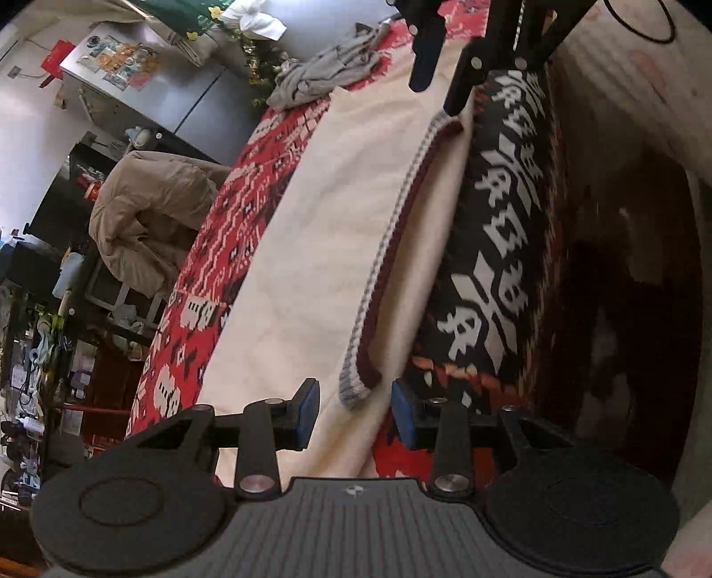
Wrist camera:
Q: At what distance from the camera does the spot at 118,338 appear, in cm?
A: 136.7 cm
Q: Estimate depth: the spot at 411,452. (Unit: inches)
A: 6.2 in
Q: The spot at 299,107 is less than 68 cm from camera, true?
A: Yes
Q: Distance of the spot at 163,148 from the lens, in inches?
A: 50.2 in
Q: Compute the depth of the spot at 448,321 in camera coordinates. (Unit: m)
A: 0.173 m
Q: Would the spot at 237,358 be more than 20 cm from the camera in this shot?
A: Yes
